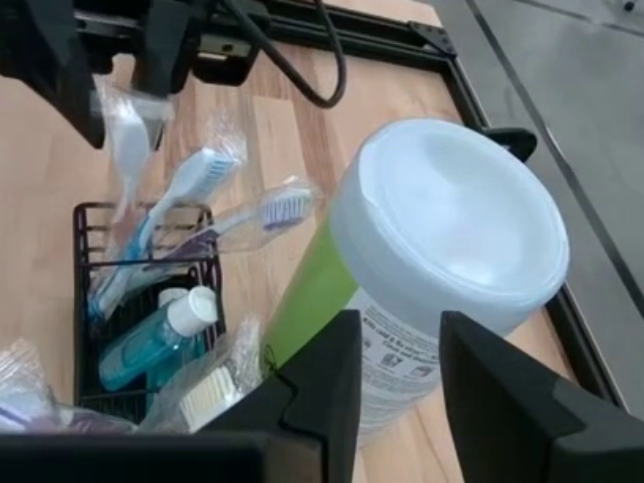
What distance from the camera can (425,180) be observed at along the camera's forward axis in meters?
0.217

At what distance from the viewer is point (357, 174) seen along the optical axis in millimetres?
208

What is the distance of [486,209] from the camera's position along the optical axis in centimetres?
21.9

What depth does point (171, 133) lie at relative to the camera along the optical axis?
477 mm

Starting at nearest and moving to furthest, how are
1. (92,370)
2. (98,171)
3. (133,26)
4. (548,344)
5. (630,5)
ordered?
(133,26) < (92,370) < (98,171) < (548,344) < (630,5)

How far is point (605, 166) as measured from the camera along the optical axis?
8.177ft

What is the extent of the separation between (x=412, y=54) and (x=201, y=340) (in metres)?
0.512

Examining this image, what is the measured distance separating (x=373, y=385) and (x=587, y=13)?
4302mm

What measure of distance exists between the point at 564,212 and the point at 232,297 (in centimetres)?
209.2

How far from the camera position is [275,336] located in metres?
0.309

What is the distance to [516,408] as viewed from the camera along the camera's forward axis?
6.4 centimetres

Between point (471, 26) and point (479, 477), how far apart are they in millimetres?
3222

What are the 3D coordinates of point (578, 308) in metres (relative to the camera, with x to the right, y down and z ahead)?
(0.251, 0.066, 0.484)

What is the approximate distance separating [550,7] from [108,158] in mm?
3863

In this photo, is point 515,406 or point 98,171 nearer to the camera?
point 515,406

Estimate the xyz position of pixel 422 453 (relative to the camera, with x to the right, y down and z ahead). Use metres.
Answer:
(0.074, 0.156, 0.369)

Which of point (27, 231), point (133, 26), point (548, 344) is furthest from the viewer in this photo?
point (548, 344)

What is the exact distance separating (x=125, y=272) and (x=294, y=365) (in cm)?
24.0

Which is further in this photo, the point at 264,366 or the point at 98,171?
the point at 98,171

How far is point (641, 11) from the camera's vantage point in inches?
160.31

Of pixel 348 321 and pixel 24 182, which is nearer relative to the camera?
pixel 348 321

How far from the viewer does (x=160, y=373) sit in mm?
306

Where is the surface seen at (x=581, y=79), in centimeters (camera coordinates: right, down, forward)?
(156.4, -97.4, 297.8)
